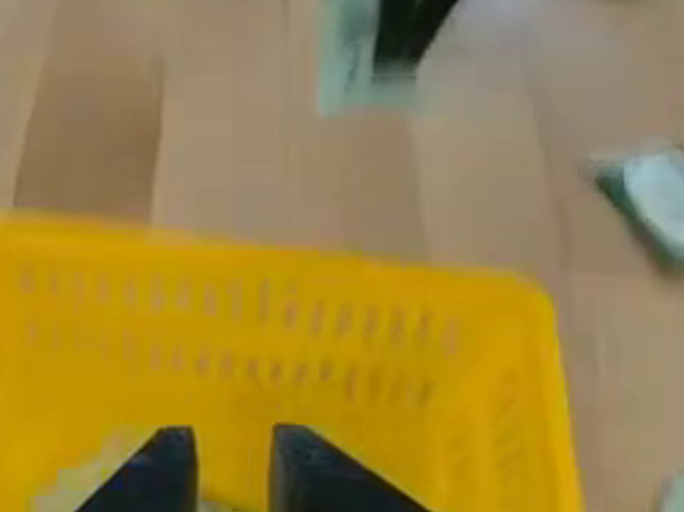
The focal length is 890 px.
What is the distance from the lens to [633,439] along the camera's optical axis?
0.913 ft

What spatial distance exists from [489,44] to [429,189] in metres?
0.084

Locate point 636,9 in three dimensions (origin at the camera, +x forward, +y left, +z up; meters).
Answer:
(0.404, -0.117, 0.101)

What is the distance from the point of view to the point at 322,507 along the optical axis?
0.084 m

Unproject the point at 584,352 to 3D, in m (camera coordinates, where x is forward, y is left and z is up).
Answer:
(0.294, -0.073, -0.031)

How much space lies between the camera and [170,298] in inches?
9.17

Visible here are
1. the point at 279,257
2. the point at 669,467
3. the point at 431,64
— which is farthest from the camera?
the point at 431,64

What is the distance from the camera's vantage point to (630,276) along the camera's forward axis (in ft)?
1.037

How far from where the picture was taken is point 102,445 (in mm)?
238

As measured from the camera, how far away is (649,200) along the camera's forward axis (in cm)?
33.7

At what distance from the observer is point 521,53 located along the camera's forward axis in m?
0.377

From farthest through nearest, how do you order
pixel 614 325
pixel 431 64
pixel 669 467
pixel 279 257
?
pixel 431 64 > pixel 614 325 > pixel 669 467 > pixel 279 257

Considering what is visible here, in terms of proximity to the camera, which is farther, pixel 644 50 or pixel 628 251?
pixel 644 50

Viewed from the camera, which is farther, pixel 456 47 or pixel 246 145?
pixel 456 47

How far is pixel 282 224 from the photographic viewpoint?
30.4cm

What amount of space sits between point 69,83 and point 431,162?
0.138 meters

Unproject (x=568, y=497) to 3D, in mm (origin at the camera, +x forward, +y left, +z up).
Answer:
(200, -47, -52)

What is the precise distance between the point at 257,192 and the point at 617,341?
125 mm

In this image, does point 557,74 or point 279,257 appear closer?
point 279,257

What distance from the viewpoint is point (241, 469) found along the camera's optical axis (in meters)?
0.244

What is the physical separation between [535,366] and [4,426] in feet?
0.465

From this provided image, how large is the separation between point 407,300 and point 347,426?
0.153 feet

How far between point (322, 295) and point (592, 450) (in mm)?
98
